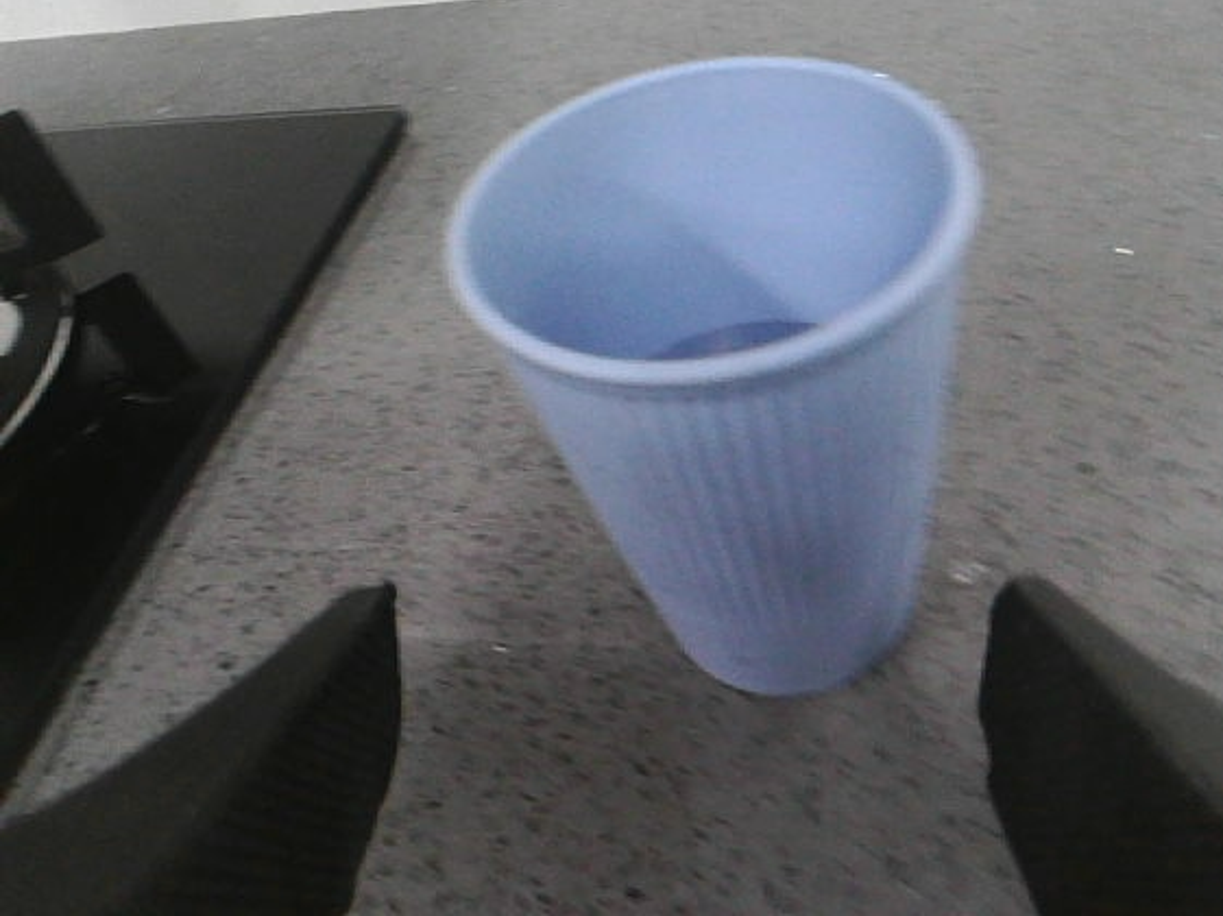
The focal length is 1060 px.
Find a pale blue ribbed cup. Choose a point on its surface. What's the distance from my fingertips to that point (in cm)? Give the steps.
Where the fingertips would meet: at (711, 659), depth: about 11.7 cm
Pale blue ribbed cup: at (709, 260), depth: about 21.7 cm
Ahead = object depth - fingertip depth = 21.7 - 11.7 = 10.0 cm
Right of the fingertips: about 0.0 cm
Down from the fingertips: about -5.4 cm
Total distance = sqrt(ahead^2 + right^2 + down^2) = sqrt(10.0^2 + 0.0^2 + (-5.4)^2) = 11.4 cm
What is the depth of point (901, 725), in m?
0.21
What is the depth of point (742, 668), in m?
0.21
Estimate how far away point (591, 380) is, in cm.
14.3
